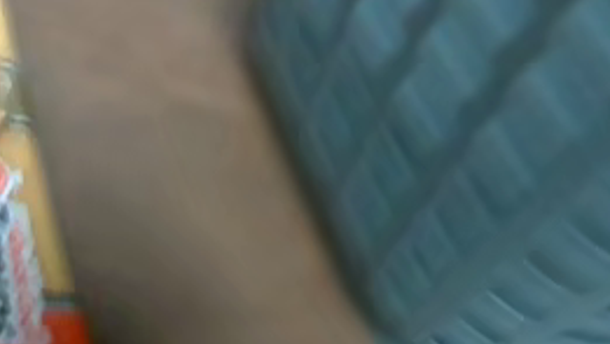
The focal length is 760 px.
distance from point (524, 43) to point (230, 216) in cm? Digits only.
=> 16.9
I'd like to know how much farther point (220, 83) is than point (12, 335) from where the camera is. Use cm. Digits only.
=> 13.9
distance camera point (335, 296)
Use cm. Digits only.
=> 32.9
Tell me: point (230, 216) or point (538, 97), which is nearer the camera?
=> point (538, 97)
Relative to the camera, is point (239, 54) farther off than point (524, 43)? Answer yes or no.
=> yes
